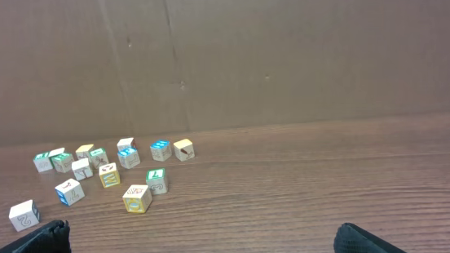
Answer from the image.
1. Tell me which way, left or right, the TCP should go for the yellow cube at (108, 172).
Left.
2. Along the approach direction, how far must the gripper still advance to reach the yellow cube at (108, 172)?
32.9 centimeters.
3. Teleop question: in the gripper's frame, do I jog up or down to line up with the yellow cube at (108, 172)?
Down.
